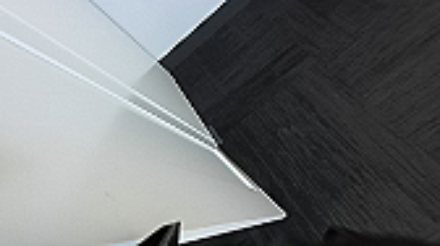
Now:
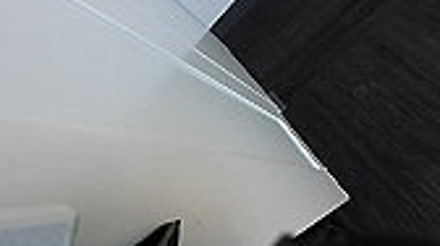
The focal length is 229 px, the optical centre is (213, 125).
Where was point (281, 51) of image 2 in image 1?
[221, 89]
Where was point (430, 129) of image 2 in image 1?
[333, 170]
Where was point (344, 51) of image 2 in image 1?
[272, 96]
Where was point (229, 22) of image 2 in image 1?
[179, 56]
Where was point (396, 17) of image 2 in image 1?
[312, 73]
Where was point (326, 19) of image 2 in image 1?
[260, 66]
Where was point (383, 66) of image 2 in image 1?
[301, 113]
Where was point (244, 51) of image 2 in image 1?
[190, 85]
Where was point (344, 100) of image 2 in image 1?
[270, 140]
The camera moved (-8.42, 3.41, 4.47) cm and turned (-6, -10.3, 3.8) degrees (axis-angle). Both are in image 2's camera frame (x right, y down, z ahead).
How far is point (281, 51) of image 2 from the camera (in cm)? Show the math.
In image 1: (221, 89)
Lens distortion: small
Without the rotation = (221, 89) rotated by (6, 10.3, -3.8) degrees = (260, 61)
Parallax in x = 260 - 281 = -21 px
Pixels from centre = 260 - 213 = 47 px
Depth = (focal length · move right - pixels from centre · move ahead) / parallax = (229 · (-8.42) - 47 · 4.47) / (-21) = (-1928.18 - 210.09) / (-21) = -2138.27 / (-21) = 101.8 cm
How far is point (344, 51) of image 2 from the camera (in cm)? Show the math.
In image 1: (272, 96)
Lens distortion: small
Without the rotation = (272, 96) rotated by (6, 10.3, -3.8) degrees = (317, 63)
Parallax in x = 317 - 344 = -27 px
Pixels from centre = 317 - 213 = 104 px
Depth = (focal length · move right - pixels from centre · move ahead) / parallax = (229 · (-8.42) - 104 · 4.47) / (-27) = (-1928.18 - 464.88) / (-27) = -2393.06 / (-27) = 88.6 cm
